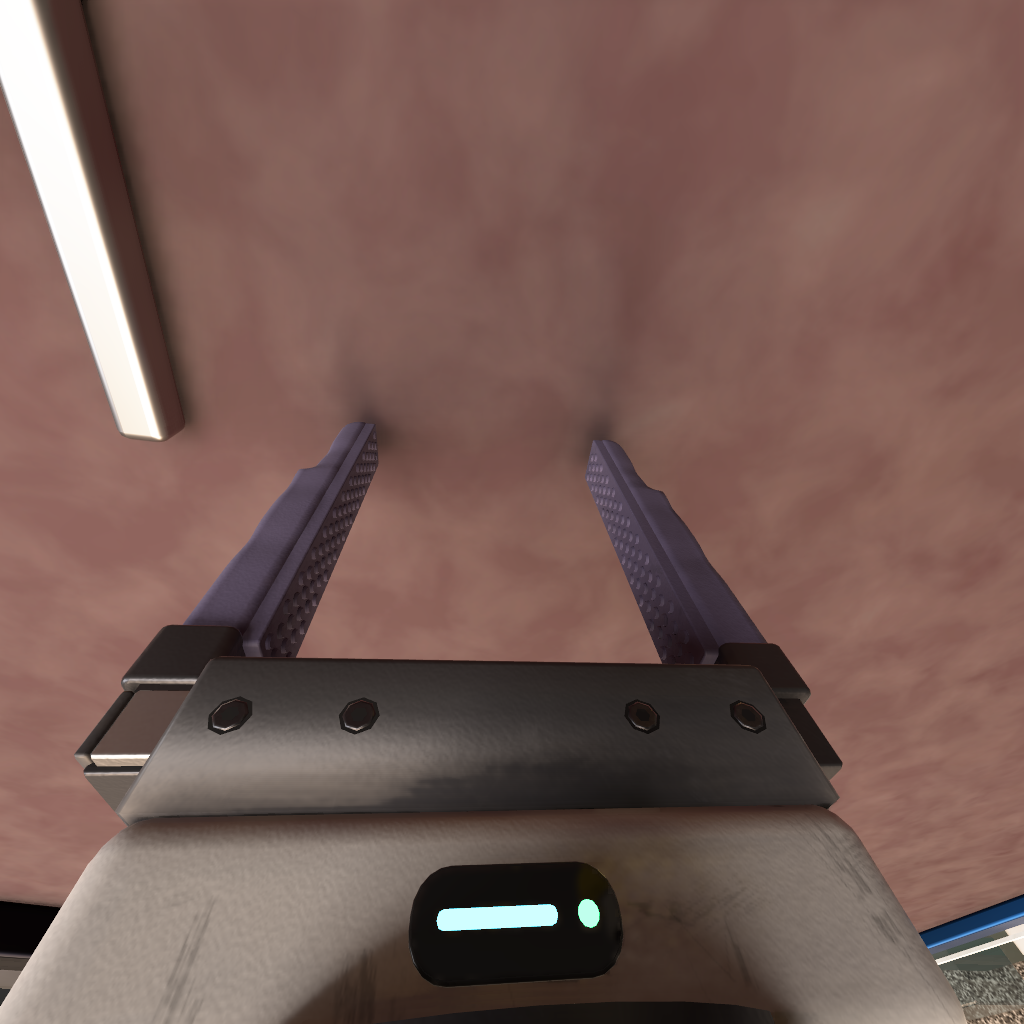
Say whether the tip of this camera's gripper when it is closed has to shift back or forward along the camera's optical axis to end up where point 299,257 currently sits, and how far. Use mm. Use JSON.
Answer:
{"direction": "back", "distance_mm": 31}

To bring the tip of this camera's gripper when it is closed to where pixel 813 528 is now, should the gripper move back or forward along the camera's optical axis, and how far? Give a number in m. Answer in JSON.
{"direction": "forward", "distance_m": 0.042}

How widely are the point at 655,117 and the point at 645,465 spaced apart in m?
0.111

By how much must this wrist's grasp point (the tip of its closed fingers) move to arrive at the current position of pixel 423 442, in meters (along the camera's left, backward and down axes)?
(0.025, -0.005, -0.004)

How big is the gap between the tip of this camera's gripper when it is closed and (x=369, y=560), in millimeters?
81

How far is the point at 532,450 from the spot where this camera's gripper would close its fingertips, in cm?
2.1

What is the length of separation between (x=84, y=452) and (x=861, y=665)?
0.414m

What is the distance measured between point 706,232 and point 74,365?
0.215m

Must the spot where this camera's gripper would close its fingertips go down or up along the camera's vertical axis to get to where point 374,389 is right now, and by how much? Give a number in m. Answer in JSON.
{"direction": "up", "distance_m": 0.022}

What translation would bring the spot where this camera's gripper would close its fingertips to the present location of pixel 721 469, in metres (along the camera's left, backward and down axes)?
(-0.100, -0.021, 0.005)

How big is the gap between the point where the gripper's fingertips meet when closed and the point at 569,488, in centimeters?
4.3

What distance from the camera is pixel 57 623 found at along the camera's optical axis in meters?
0.211

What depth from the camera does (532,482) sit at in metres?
0.185

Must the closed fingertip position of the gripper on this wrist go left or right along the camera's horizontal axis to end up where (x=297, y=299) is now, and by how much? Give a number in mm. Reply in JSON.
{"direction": "left", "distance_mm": 60}

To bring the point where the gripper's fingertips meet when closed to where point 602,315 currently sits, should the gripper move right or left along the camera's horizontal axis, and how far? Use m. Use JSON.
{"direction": "right", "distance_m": 0.041}

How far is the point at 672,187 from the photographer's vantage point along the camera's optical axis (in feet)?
0.431

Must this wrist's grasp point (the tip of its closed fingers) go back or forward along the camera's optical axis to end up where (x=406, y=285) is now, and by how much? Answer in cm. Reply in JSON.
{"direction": "back", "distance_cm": 2.5}

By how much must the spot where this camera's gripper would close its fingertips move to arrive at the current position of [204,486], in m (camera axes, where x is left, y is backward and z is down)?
(0.115, -0.009, 0.013)

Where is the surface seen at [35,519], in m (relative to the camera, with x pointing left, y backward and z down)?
(0.197, -0.179, 0.003)

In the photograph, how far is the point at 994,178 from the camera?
0.445ft
